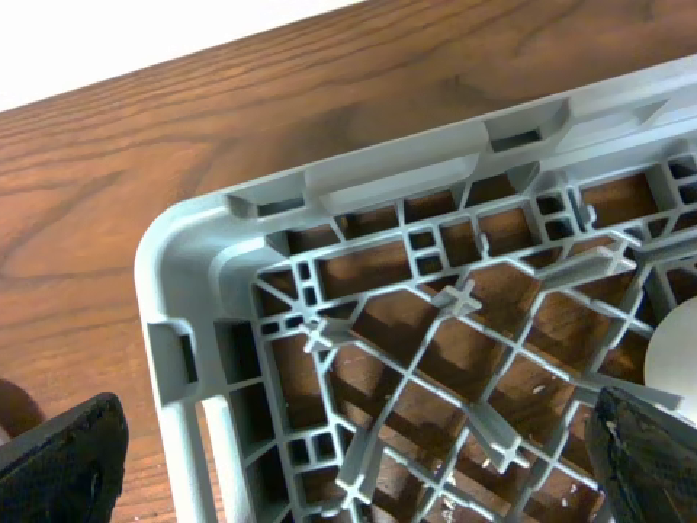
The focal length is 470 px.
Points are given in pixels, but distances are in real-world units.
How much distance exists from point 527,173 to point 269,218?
11.8 cm

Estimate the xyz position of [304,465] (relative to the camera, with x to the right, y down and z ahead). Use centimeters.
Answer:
(-2.2, 10.1, 23.4)

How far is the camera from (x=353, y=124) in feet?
0.903

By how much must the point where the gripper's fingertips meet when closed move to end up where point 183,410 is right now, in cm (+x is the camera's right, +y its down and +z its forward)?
(-5.7, 1.8, 7.0)

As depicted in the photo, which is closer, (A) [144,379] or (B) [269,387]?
(B) [269,387]

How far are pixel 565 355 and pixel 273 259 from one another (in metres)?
0.155

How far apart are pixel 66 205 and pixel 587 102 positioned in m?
0.289

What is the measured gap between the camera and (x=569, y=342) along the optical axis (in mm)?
238

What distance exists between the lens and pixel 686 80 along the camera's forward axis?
6.13 inches

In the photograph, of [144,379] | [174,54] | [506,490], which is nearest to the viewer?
[506,490]

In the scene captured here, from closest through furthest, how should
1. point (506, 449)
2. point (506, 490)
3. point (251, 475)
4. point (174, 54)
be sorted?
point (506, 449)
point (251, 475)
point (506, 490)
point (174, 54)

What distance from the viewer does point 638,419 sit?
80mm

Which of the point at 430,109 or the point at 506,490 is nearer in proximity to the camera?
the point at 506,490

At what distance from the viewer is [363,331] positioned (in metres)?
0.251

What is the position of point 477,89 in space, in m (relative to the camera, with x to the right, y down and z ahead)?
(0.074, -0.099, 0.269)

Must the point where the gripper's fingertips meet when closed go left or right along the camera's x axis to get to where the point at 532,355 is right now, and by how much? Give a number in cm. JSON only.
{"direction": "right", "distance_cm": 8.7}

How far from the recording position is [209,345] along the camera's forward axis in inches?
7.67

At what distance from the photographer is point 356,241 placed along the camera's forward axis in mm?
243

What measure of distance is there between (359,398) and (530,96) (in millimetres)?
192

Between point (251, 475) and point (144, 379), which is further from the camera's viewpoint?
point (144, 379)

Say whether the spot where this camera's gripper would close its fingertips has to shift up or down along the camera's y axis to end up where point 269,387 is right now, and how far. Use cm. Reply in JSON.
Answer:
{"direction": "down", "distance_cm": 2.9}

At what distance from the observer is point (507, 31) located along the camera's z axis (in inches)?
10.70

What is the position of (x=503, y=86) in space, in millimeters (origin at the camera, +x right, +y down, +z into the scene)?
(88, -100, 267)

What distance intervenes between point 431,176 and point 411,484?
154 mm

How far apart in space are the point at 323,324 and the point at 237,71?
0.177 m

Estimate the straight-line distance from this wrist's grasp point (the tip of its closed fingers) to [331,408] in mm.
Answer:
144

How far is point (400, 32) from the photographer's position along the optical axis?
280 mm
